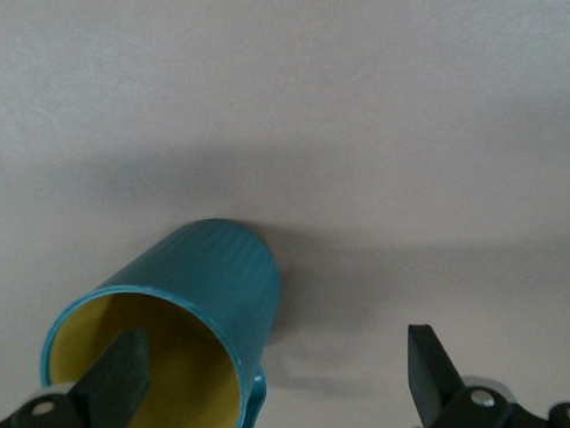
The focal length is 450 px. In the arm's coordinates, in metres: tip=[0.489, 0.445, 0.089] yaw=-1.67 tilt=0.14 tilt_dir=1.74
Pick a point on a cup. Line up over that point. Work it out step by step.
Cup: at (207, 268)
Spot straight below the gripper: (308, 254)
Error right in the image: about -0.035 m
Error up in the image: about 0.016 m, after correcting for the viewing angle (in raw pixels, the point is below the landing spot)
Image right, in the arm's axes = (cos(yaw), sin(yaw)) = (cos(-1.67), sin(-1.67)) = (-0.099, -0.995)
Image up, in the arm's axes = (-sin(yaw), cos(yaw)) = (0.995, -0.099)
Move = error right * image right + error up * image up = -0.035 * (-0.099, -0.995) + 0.016 * (0.995, -0.099) = (0.019, 0.033) m
Target = tip + move = (0.489, 0.445) + (0.019, 0.033) = (0.508, 0.478) m
Distance to move = sqrt(0.019^2 + 0.033^2) = 0.038 m
Lined up before moving (within 0.02 m)? 0.038 >= 0.02, so no
